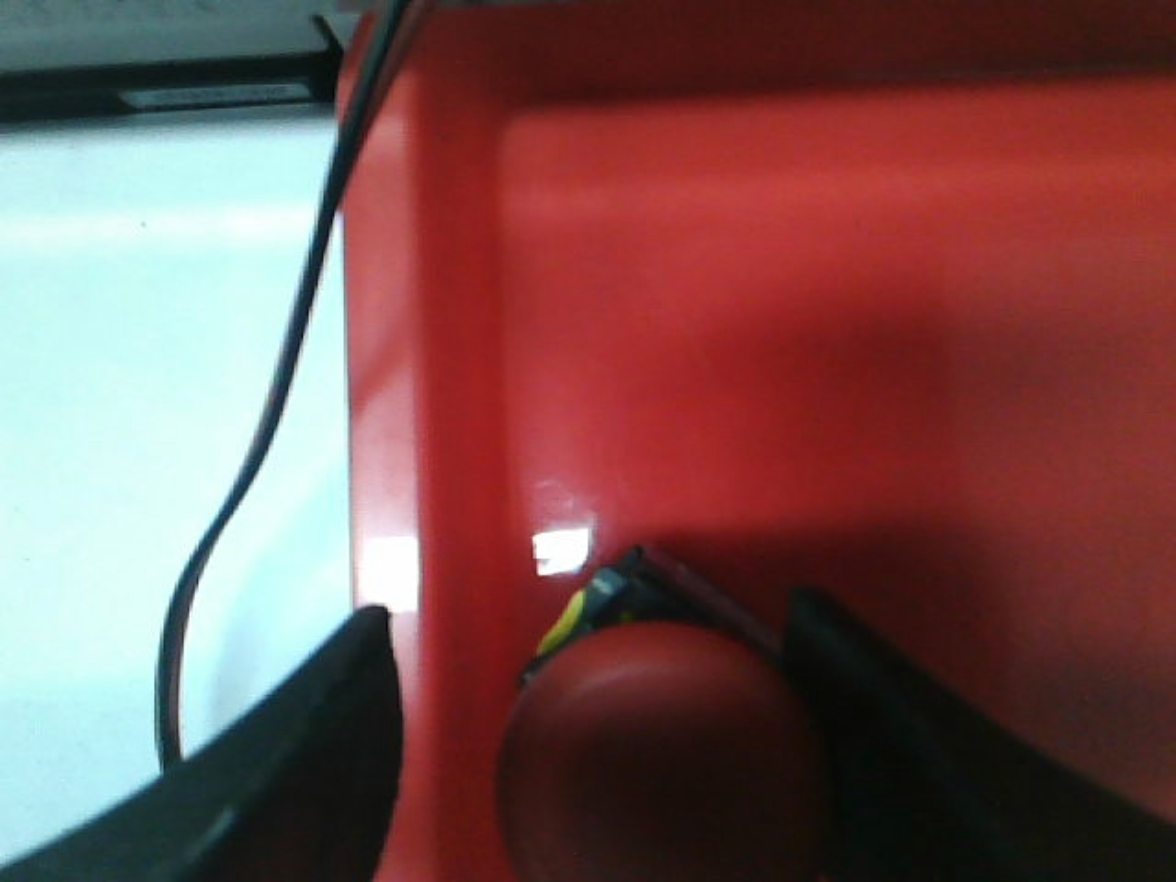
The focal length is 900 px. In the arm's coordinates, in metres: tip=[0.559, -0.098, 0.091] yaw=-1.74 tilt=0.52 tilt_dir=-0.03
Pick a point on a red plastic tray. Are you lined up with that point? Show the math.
Red plastic tray: pixel (765, 294)
Spot straight below the gripper: (599, 665)
Error right in the image ≈ 0.031 m
Error up in the image ≈ 0.067 m
Image right, in the arm's axes = (cos(yaw), sin(yaw)) = (cos(-1.74), sin(-1.74)) = (-0.168, -0.986)
Image up, in the arm's axes = (-sin(yaw), cos(yaw)) = (0.986, -0.168)
Move = error right * image right + error up * image up = 0.031 * (-0.168, -0.986) + 0.067 * (0.986, -0.168) = (0.061, -0.042) m
Goal = tip + move = (0.559, -0.098) + (0.061, -0.042) = (0.620, -0.140) m
Length of the move = sqrt(0.061^2 + (-0.042)^2) = 0.074 m
Lined up (within 0.02 m)? 0.074 >= 0.02, so no
